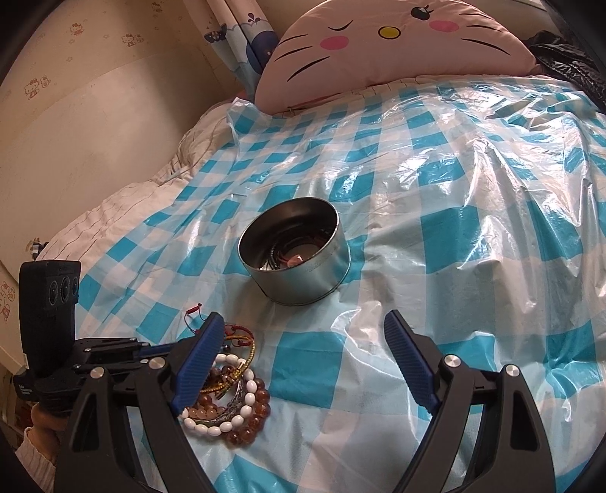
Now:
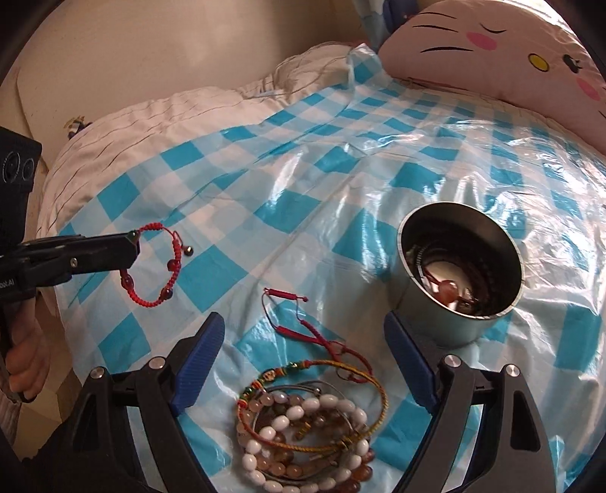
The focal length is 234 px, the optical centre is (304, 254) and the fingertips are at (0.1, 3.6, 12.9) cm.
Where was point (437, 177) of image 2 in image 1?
[293, 187]
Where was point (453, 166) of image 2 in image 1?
[309, 172]
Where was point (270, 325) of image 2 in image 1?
[191, 331]
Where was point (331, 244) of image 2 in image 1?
[221, 270]
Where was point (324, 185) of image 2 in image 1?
[218, 233]
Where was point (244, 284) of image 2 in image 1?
[177, 317]
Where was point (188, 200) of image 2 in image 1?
[134, 279]
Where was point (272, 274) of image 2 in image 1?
[189, 302]
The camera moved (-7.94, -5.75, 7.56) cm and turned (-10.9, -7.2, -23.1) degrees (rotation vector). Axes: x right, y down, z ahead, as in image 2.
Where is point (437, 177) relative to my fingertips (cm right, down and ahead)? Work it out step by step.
Match in image 1: (293, 187)
Lens distortion: too large to triangulate
Estimated depth ≈ 22.9 cm
Right of the camera ≈ 15.5 cm
Down from the camera ≈ -9.0 cm
From the fingertips = (right, down, depth) − fingertips = (15.5, -9.0, 22.9) − (0.1, 3.6, 12.9) = (15.4, -12.6, 10.0) cm
Between the fingers? no
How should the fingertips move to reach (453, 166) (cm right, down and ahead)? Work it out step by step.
Match in image 1: (309, 172)
Lens distortion: too large to triangulate
Estimated depth ≈ 24.2 cm
Right of the camera ≈ 19.3 cm
Down from the camera ≈ -11.4 cm
From the fingertips = (right, down, depth) − fingertips = (19.3, -11.4, 24.2) − (0.1, 3.6, 12.9) = (19.2, -15.0, 11.3) cm
Between the fingers? no
